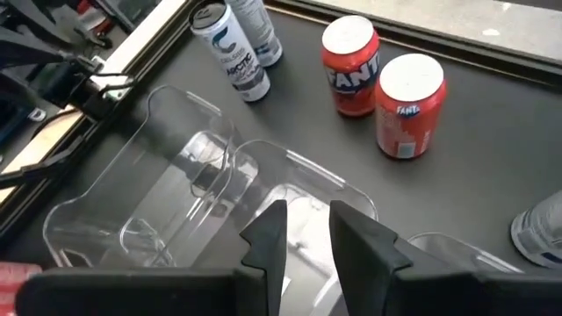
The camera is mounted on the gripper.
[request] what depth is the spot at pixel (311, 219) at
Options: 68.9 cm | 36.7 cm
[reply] 36.7 cm
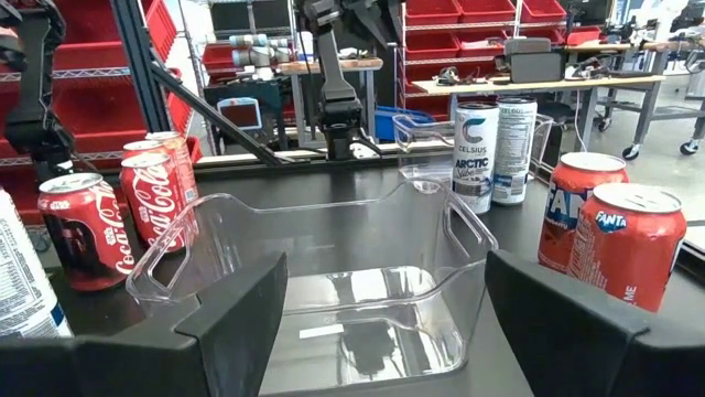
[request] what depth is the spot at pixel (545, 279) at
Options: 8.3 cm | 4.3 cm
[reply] 8.3 cm
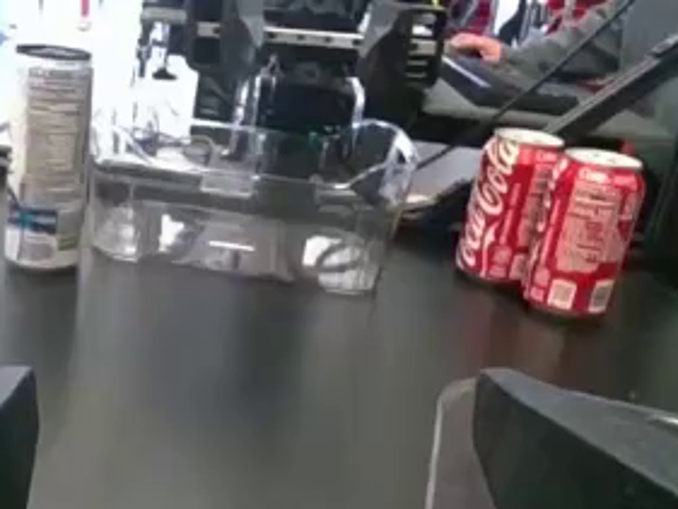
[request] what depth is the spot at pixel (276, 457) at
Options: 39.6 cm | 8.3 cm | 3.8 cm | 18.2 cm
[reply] 39.6 cm
